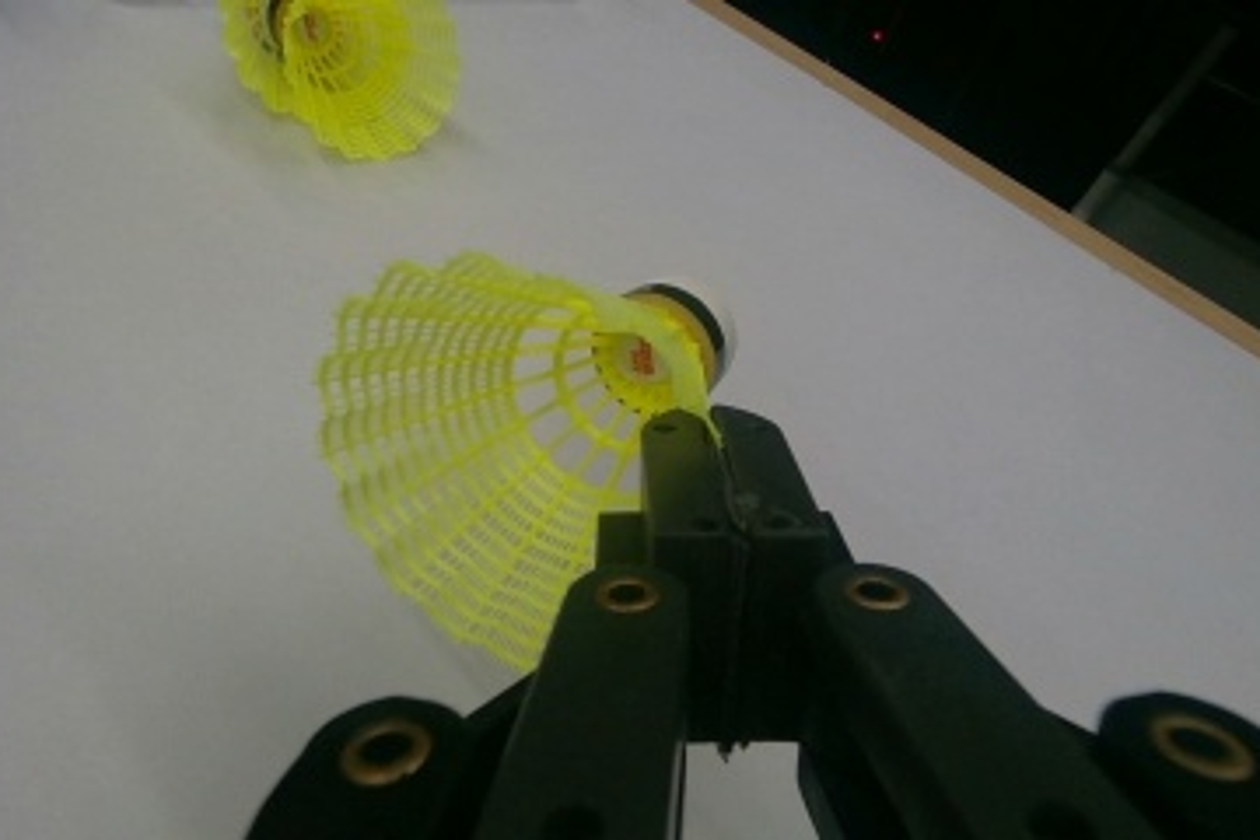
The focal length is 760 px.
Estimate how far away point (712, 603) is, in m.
0.079
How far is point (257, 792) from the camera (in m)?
0.135
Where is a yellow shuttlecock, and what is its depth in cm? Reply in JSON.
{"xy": [348, 61], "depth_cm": 28.9}
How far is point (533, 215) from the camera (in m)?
0.285
